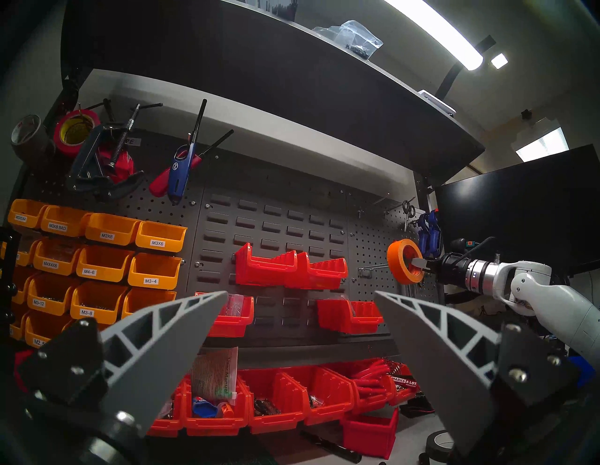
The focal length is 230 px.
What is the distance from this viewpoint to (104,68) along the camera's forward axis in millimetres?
513

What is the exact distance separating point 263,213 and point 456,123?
719mm

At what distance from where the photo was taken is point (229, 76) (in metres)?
0.595

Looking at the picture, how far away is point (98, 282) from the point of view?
0.399 meters

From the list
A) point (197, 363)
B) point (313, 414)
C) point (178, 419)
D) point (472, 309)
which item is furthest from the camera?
point (472, 309)

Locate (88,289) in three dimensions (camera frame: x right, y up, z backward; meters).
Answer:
(-0.419, -0.111, -0.383)

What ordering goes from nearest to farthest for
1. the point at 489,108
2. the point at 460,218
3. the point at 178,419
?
the point at 178,419
the point at 460,218
the point at 489,108

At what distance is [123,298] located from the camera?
401mm

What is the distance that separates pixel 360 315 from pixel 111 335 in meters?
0.617

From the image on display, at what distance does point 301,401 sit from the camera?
37.7 centimetres

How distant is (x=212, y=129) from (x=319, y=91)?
389mm

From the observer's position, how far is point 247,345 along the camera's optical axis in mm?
530

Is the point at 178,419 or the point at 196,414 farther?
the point at 196,414

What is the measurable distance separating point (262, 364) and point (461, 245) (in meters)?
0.563

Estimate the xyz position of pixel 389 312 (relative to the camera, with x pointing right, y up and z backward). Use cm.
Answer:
(3.9, -3.5, -9.7)

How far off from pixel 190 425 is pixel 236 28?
793 mm

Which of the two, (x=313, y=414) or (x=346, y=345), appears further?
(x=346, y=345)

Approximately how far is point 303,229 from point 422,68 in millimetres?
1867

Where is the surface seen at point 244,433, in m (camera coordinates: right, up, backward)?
(-0.128, -0.464, -0.461)

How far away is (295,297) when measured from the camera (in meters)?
0.618

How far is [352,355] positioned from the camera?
646 millimetres

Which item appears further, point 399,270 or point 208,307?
point 399,270

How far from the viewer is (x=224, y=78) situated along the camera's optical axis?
0.601 metres
